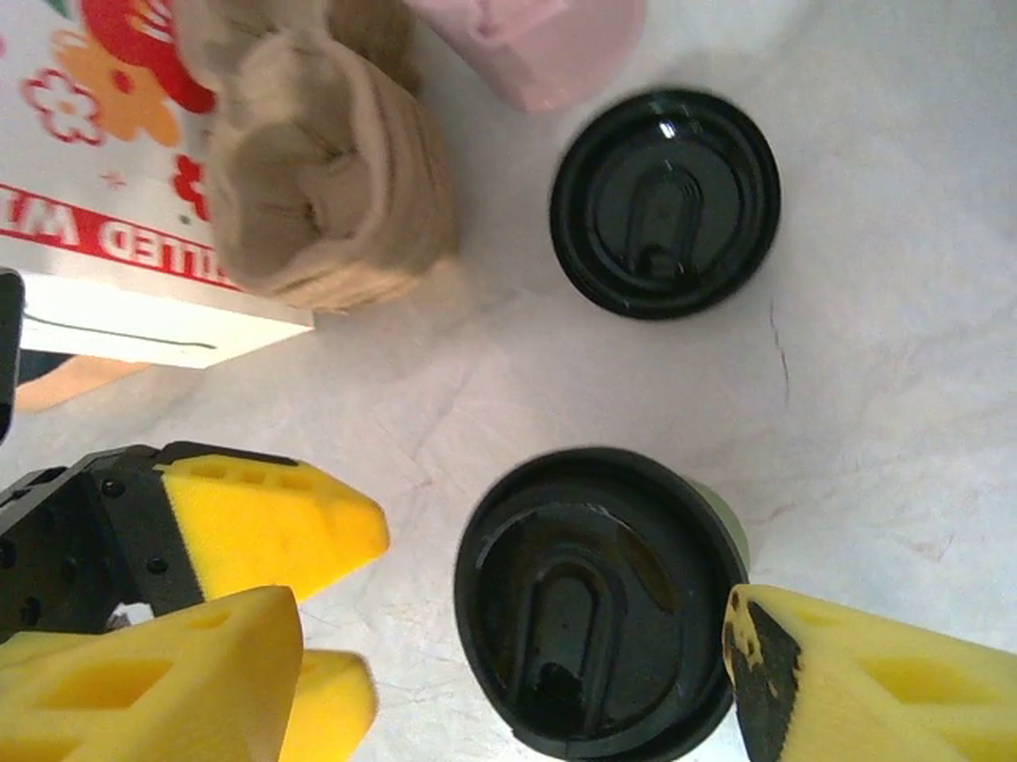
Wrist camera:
Question: How wide is the lid at (665, 199) from the gripper's point of view?
Answer: 88mm

Question: Looking at this photo, is the lid at (665, 199) or the brown cardboard cup carrier at (329, 189) farther from where the picture was taken?
Answer: The brown cardboard cup carrier

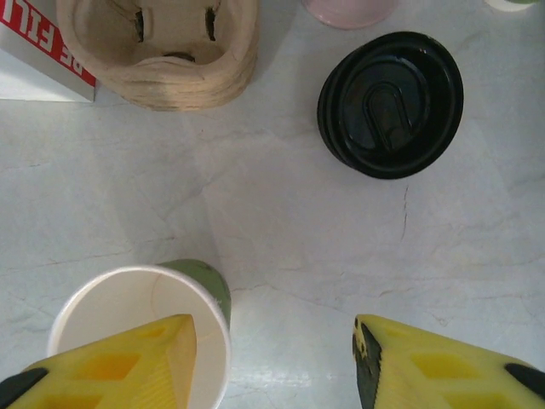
Question: How wide is the black lid at (390, 104) from the gripper's point of view?
Answer: 93mm

Question: Looking at this photo, is the black lid at (390, 104) or the pink cup farther from where the picture was taken?
Answer: The pink cup

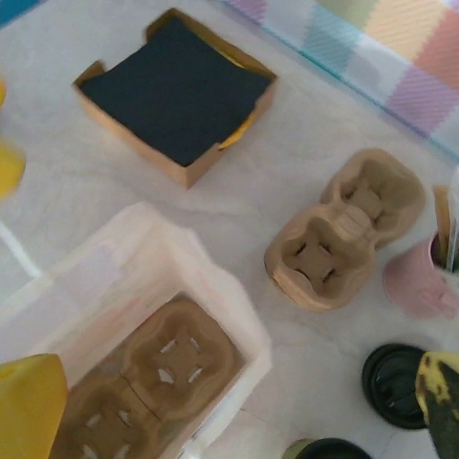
Question: How wide is the brown cup carrier at (321, 257) from the gripper's point of view?
Answer: 87mm

